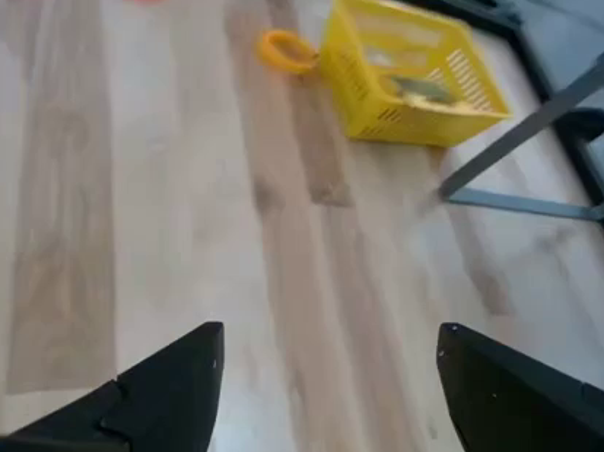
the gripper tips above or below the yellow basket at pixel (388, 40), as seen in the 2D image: below
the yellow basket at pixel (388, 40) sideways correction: right: 0.080 meters
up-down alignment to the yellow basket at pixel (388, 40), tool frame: up: 0.091 meters
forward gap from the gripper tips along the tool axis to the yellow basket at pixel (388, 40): 0.364 meters
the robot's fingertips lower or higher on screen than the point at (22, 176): lower
